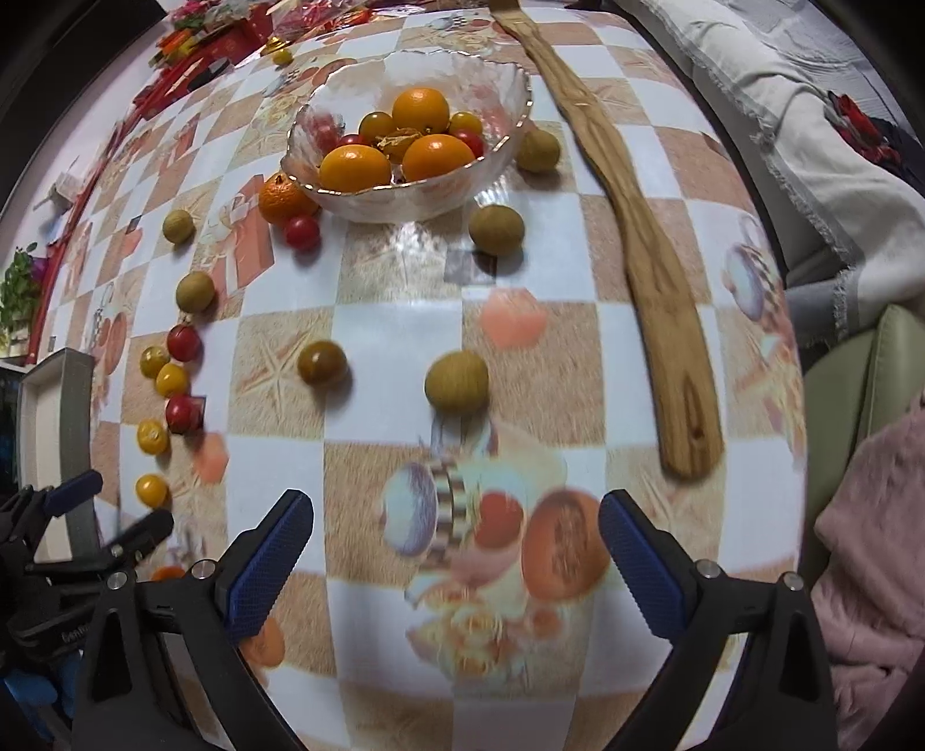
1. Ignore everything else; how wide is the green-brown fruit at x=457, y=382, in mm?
25mm
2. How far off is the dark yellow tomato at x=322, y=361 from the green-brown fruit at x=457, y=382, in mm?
57mm
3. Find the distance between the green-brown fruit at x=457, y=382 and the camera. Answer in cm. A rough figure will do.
13cm
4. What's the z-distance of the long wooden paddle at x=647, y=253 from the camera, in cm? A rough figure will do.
14cm
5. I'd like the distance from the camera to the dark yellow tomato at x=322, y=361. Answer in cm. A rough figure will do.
14cm
